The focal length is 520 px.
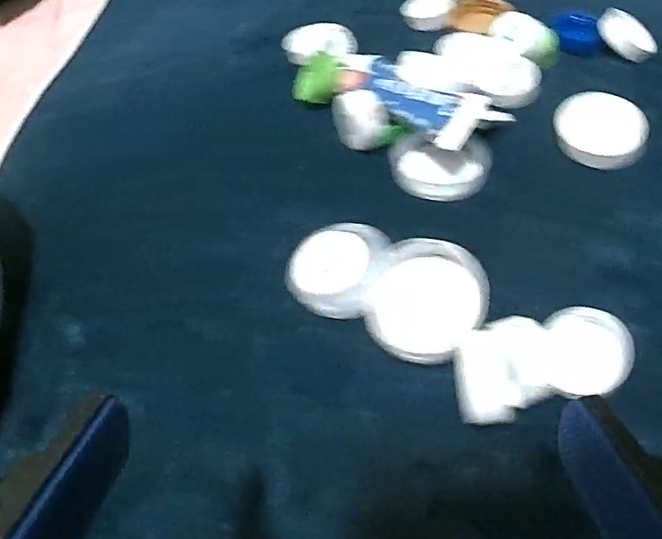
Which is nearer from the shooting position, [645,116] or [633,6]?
[645,116]

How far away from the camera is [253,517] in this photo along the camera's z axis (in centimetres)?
17.8

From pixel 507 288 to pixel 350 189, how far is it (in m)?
0.091

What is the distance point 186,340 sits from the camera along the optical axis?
0.745ft

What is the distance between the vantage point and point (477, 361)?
0.159 metres

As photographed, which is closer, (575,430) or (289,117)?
(575,430)

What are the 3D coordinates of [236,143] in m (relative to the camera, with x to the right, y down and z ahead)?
(-0.054, -0.072, 0.286)

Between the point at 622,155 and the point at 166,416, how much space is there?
0.232 meters

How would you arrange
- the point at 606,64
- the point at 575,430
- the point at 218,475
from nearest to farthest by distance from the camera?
1. the point at 575,430
2. the point at 218,475
3. the point at 606,64

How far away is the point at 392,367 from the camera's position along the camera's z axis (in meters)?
0.194

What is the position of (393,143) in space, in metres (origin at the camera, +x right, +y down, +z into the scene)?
(0.031, -0.063, 0.251)

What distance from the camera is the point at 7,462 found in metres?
0.219

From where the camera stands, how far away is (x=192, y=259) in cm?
25.1

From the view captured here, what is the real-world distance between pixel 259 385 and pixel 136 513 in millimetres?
79

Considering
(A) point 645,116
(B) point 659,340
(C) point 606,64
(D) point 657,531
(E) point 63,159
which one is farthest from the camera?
(E) point 63,159

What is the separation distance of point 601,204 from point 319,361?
0.451ft

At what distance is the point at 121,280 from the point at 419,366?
0.162 metres

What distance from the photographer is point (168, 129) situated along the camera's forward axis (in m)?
0.313

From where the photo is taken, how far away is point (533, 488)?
0.155 metres

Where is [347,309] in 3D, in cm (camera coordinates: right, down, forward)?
(0.7, 1.6, 20.7)

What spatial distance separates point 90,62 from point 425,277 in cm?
38.6

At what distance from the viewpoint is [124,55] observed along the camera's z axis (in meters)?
0.394
